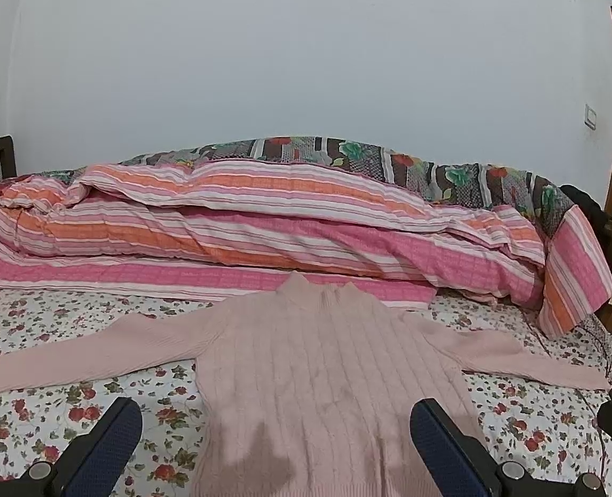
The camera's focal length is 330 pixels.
* **viewer distance to the floral bedsheet located at x=31, y=417:** 240 millimetres
* **the point at x=433, y=314 camera depth:** 606 millimetres
* **foreground pick, the point at x=92, y=170 vs the pale pink knitted sweater located at x=324, y=406:** The pale pink knitted sweater located at x=324, y=406
